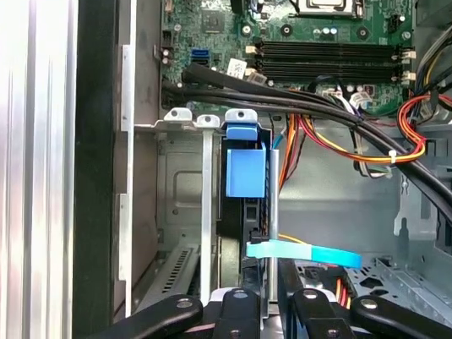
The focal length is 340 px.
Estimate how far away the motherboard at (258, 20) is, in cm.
33.5
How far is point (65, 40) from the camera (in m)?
0.334
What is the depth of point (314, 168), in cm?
34.3
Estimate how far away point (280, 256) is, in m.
0.175
